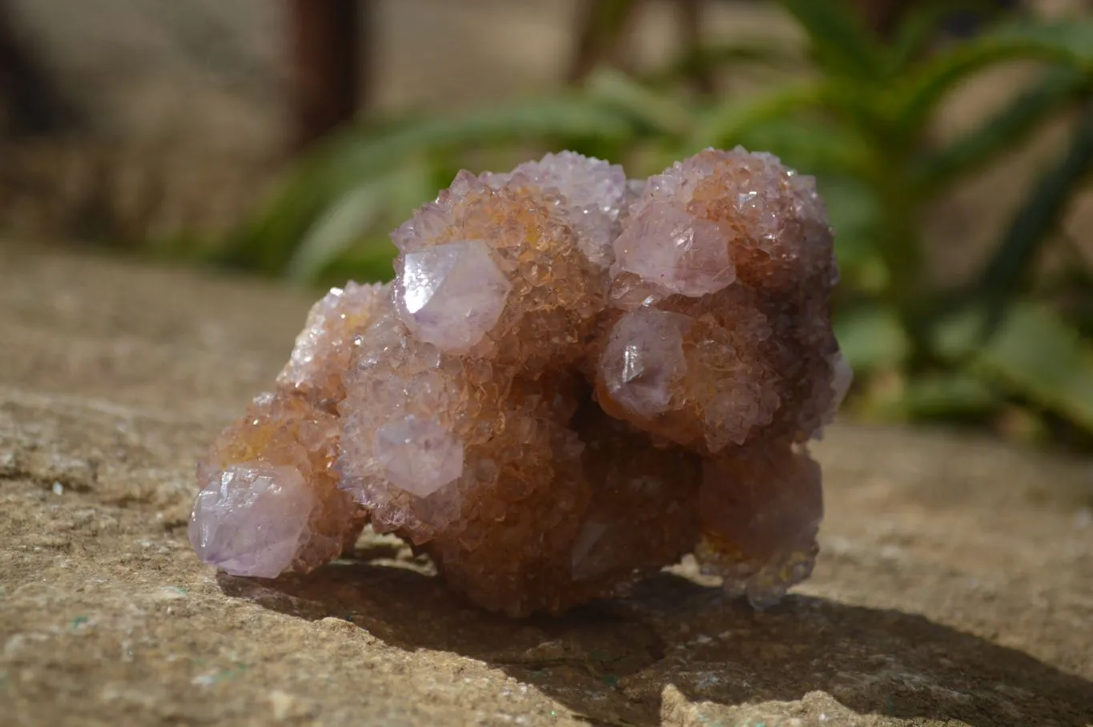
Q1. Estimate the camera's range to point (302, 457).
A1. 21.1 cm

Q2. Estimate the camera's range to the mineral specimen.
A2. 21.3 cm

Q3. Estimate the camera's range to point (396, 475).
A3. 20.2 cm

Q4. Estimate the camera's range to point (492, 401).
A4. 20.6 cm

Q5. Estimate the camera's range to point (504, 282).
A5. 20.3 cm

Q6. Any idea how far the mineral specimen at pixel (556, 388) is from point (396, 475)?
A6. 2.4 cm

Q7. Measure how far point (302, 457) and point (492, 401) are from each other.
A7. 2.5 cm

